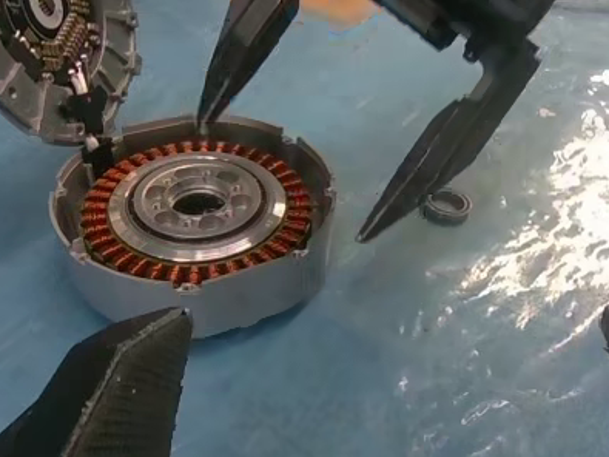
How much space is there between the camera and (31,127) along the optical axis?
196 mm

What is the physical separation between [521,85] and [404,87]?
16.0 centimetres

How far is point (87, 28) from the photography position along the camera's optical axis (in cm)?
22.7

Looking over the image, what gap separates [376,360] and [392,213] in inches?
1.90

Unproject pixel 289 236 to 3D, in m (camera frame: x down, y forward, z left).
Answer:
(0.003, 0.198, 0.004)

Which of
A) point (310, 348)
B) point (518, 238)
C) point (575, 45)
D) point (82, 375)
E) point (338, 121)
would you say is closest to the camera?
point (82, 375)

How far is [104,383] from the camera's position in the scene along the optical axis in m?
0.072

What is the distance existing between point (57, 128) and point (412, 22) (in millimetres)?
119

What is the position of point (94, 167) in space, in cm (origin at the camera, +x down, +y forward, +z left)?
(-2.1, 21.8, 7.3)

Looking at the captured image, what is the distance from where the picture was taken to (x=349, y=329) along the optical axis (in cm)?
20.4

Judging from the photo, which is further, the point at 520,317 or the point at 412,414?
the point at 520,317

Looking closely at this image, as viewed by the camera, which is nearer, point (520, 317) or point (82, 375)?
point (82, 375)

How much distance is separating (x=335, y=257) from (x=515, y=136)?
13.7 cm

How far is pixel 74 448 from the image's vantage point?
64 millimetres

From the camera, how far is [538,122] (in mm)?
323

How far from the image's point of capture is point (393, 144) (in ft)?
0.970

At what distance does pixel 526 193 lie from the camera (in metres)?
0.271

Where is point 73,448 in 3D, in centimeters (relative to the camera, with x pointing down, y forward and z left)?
(2.3, 6.4, 2.4)

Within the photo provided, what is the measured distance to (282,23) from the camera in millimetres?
188

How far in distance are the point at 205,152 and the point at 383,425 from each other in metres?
0.119

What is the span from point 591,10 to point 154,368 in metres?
0.465

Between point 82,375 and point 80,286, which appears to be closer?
point 82,375

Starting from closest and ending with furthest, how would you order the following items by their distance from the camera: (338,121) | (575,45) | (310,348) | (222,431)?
(222,431) → (310,348) → (338,121) → (575,45)
